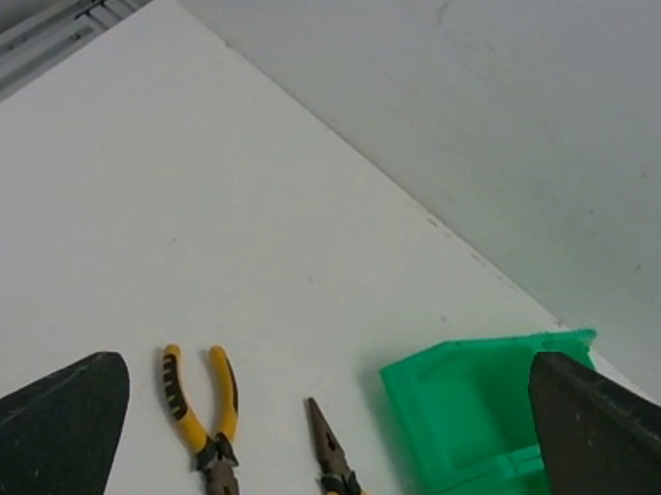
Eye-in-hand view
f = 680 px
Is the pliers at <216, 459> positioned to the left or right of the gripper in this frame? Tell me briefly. I'm going with left.
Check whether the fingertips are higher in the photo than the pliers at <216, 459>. Yes.
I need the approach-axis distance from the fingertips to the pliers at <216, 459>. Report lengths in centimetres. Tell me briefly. Around 13.1 centimetres to go.
